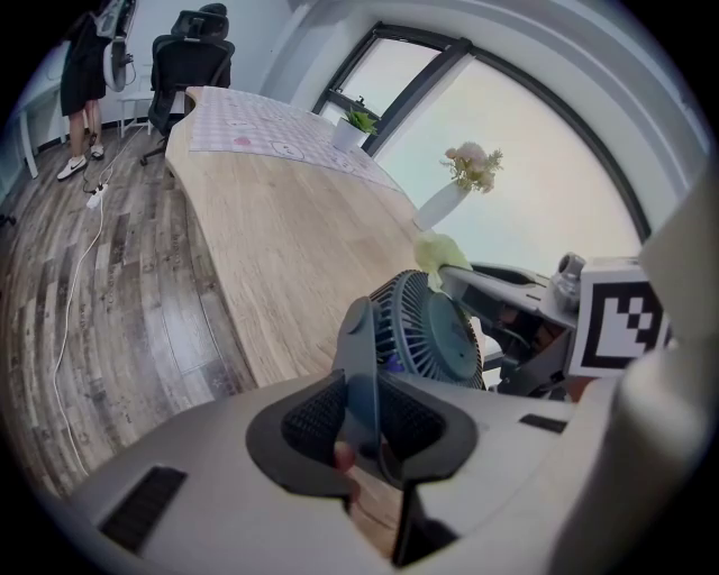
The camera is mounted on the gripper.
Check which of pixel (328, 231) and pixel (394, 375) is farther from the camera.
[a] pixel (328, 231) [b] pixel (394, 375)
a
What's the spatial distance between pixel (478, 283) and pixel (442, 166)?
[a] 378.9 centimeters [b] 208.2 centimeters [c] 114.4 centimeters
c
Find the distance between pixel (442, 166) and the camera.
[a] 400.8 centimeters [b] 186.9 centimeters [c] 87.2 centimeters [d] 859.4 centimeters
c
